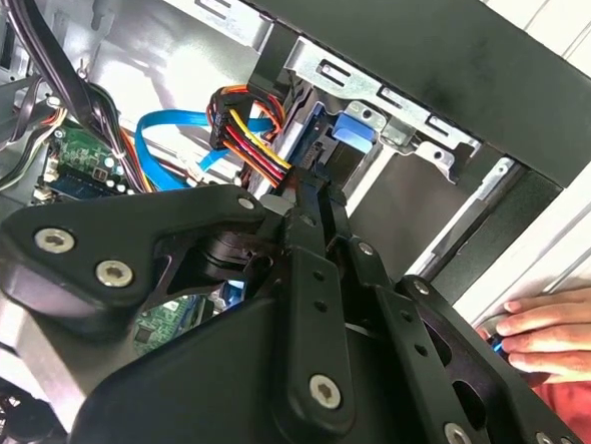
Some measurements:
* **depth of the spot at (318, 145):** 18 centimeters.
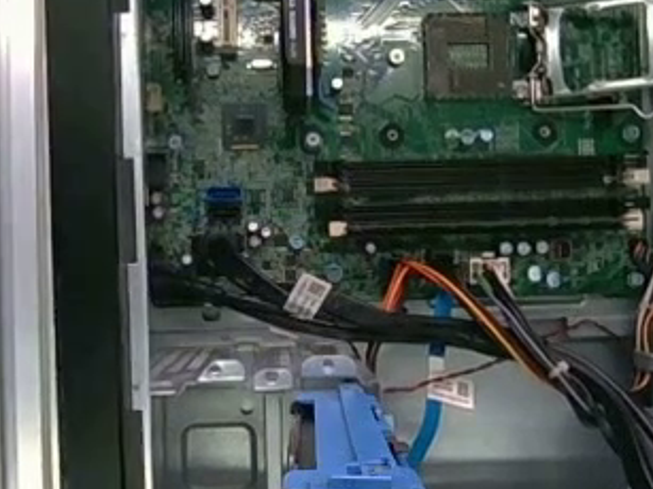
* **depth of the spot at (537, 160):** 42 centimeters.
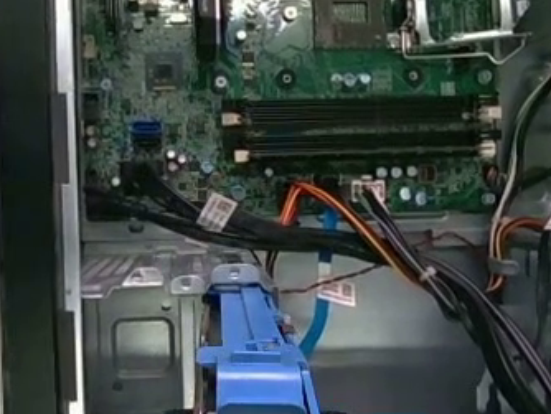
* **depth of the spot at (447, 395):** 43 centimeters.
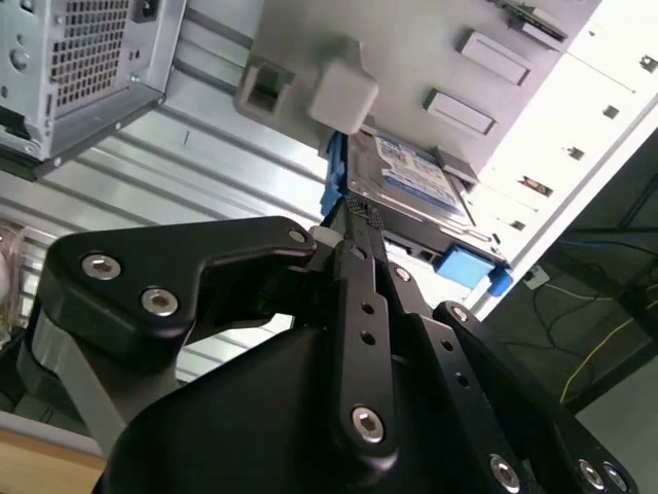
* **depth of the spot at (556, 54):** 30 centimeters.
